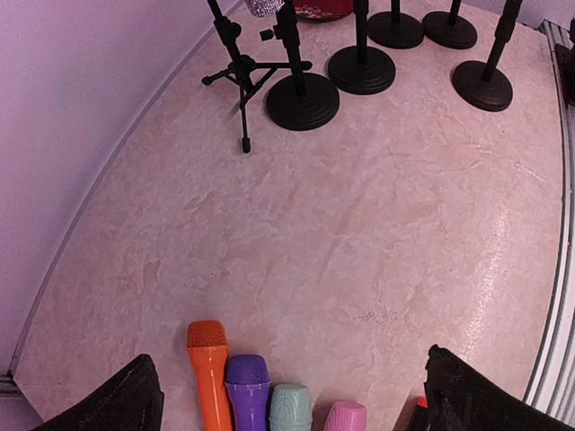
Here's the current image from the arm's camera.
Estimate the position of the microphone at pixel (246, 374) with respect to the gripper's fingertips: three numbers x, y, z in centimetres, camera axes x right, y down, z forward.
[-4.4, 11.0, 20.0]
